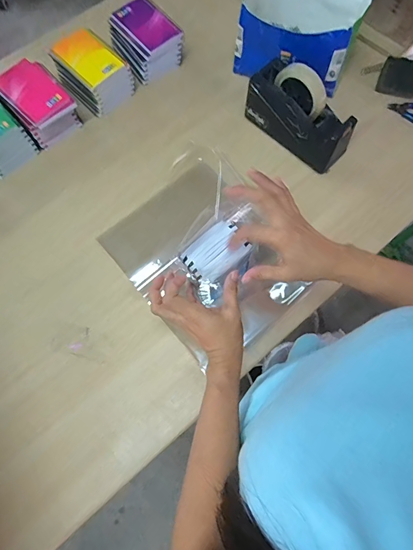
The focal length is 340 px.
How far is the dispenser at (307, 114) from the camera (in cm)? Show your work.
Edges: (250, 77), (346, 151)
Physical size ≈ 22.1 cm
Size in pixels = √((346 - 250)² + (151 - 77)²) = 121 px
Depth = focal length · physical size / size in pixels = 340 · 22.1 / 121 = 62.1 cm
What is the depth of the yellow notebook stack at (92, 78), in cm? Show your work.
Edges: (59, 39), (122, 103)
Physical size ≈ 17.8 cm
Size in pixels = √((122 - 59)² + (103 - 39)²) = 90 px
Depth = focal length · physical size / size in pixels = 340 · 17.8 / 90 = 67.2 cm
